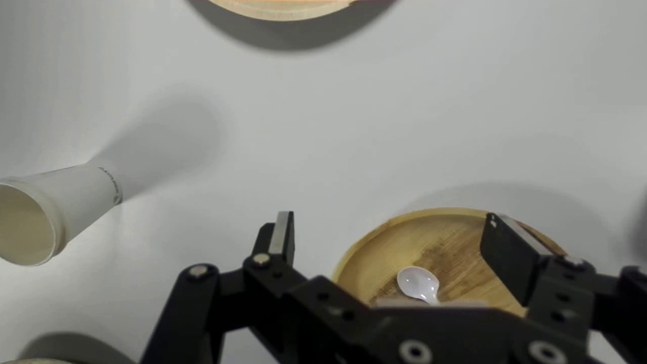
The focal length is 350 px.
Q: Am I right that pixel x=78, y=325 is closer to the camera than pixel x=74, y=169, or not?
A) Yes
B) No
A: B
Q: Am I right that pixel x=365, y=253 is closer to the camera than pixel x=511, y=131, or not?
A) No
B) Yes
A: A
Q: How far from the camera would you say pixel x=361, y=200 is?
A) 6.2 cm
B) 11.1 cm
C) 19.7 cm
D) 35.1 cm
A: D
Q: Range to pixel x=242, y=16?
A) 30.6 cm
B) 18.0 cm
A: A
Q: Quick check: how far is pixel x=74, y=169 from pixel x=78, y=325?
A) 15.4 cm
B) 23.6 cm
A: B
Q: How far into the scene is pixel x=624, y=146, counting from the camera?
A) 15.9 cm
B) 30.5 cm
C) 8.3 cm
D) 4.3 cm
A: B
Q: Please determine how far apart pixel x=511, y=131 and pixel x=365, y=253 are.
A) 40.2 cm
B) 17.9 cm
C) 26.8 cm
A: B
